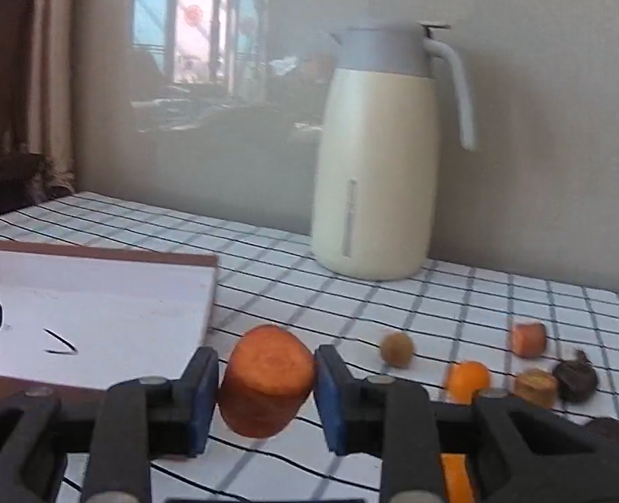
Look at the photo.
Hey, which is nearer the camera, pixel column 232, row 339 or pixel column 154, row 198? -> pixel column 232, row 339
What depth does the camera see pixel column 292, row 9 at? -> 63.5cm
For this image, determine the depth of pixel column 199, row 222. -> 69.3cm
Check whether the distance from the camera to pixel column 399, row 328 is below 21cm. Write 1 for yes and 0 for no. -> 0
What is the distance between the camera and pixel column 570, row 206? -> 57.2cm
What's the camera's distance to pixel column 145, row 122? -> 76.8cm
